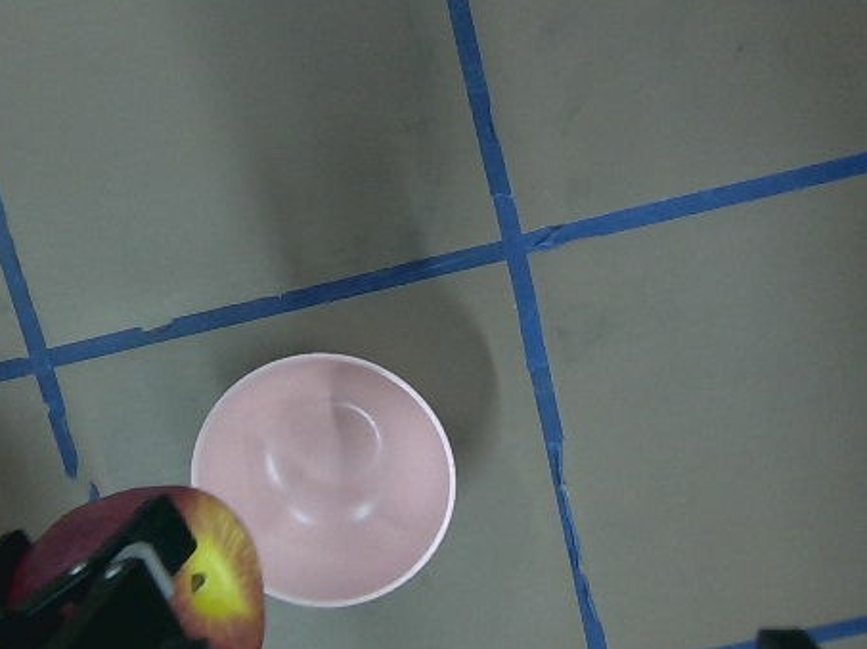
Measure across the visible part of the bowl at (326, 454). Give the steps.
Actual size ≈ 12.3 cm
Opposite edges: (259, 369), (404, 581)
Size in the image = √((404 - 259)² + (581 - 369)²) = 257 px
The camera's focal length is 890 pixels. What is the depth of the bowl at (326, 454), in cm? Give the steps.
Depth = focal length × actual size / size in the image = 890 × 12.3 / 257 = 42.6 cm
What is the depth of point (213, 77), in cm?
42.4
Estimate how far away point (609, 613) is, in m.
0.468
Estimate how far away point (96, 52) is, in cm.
42.3
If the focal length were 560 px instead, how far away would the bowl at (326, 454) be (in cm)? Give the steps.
Depth = focal length × actual size / size in the image = 560 × 12.3 / 257 = 26.8 cm
